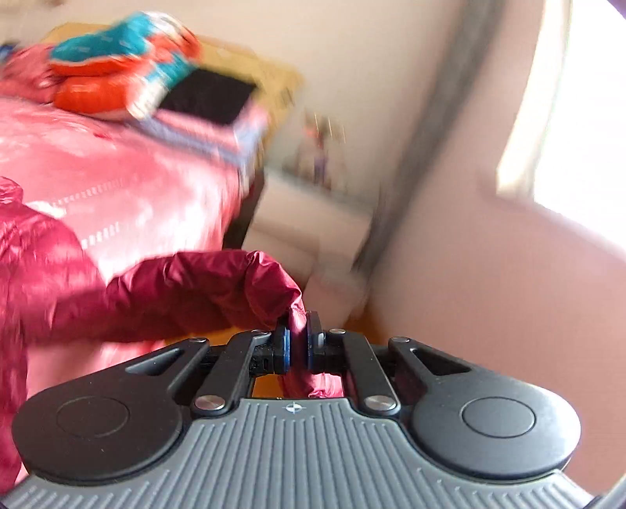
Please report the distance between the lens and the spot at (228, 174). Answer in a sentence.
The estimated depth of the spot at (228, 174) from the camera is 924 mm.
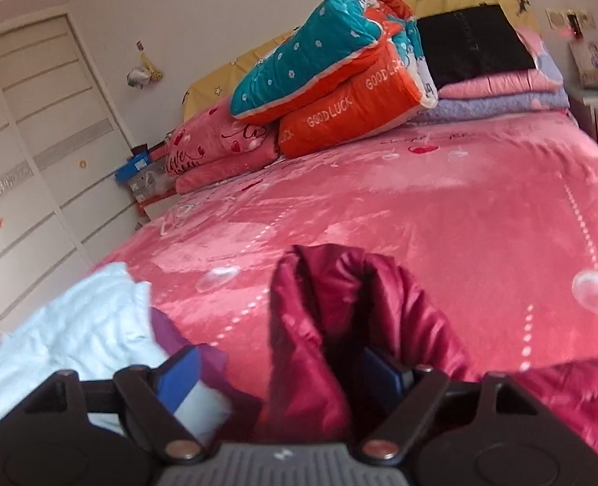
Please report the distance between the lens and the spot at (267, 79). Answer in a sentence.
The estimated depth of the spot at (267, 79) from the camera is 1007 mm.
